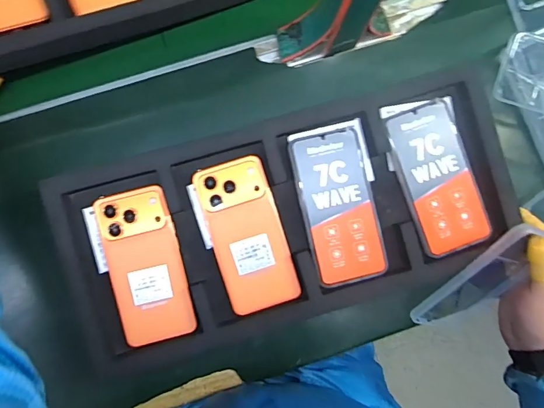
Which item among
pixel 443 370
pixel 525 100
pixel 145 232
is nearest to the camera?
pixel 145 232

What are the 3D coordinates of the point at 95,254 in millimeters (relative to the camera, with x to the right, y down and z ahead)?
(-193, 55, 448)

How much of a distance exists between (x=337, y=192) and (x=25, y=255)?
0.388m

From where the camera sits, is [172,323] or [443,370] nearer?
[172,323]

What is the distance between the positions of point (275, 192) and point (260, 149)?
0.050 metres

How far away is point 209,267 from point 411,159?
25.3cm

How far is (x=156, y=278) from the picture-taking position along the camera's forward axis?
0.444m

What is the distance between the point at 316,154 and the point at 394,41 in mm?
203

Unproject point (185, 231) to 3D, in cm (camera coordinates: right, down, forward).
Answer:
(-9.4, 3.0, 44.8)

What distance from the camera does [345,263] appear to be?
1.480ft

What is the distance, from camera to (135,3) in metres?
0.462

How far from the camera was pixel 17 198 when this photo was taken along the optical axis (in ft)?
1.644

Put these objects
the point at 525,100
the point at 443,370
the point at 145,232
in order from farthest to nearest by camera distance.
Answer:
the point at 443,370, the point at 525,100, the point at 145,232

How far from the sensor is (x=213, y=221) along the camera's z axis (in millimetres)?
448

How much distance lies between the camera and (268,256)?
448mm

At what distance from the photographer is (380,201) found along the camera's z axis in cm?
46.7

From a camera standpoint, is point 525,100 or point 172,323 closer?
point 172,323

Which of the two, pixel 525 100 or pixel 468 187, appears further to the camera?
pixel 525 100

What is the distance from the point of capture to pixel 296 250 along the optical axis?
449 mm

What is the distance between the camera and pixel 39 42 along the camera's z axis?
0.439 m

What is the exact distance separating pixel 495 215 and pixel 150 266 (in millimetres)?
386

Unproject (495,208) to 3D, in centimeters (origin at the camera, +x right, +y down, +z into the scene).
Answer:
(25.1, 0.5, 46.0)

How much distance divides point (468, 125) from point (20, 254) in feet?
1.824
